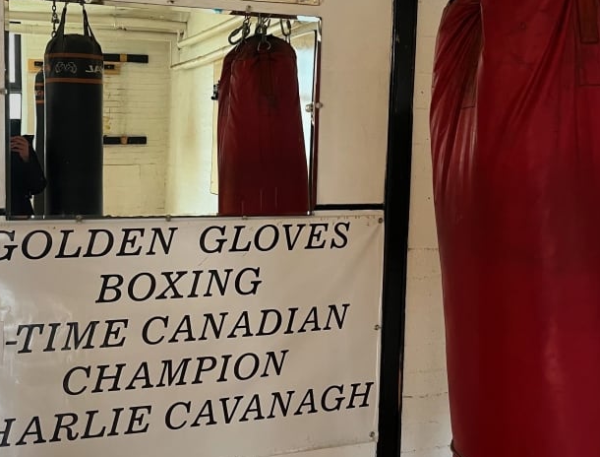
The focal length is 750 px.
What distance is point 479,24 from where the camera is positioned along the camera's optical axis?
56.4 inches

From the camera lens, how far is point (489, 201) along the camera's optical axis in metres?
1.32

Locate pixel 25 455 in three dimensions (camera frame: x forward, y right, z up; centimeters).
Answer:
(180, -66, -55)

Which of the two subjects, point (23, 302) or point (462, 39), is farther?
point (23, 302)

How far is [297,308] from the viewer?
6.59ft

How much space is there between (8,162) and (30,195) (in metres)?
0.09

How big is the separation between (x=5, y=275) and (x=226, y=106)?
68 cm

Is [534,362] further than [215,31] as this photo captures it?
No

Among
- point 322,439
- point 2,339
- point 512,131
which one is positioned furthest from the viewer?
point 322,439

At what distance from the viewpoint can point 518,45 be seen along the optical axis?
130cm

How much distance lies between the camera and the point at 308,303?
2.02 meters

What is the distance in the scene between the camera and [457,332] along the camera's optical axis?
1.42 m

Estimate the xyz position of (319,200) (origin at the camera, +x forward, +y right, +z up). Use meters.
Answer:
(2.01, 0.05, 0.08)

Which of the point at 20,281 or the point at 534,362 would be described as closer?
the point at 534,362

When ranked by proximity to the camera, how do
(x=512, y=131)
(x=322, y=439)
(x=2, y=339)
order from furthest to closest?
(x=322, y=439) → (x=2, y=339) → (x=512, y=131)

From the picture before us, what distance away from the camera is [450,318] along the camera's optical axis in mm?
1452

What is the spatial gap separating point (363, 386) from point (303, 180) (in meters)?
0.60

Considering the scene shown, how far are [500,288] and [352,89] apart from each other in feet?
2.85

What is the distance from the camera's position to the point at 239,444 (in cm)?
199

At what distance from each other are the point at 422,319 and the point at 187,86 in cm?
94

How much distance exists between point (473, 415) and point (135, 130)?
1.00m

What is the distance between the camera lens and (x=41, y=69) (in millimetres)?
1728

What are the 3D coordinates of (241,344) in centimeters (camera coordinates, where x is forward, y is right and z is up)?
(196, -15, -30)
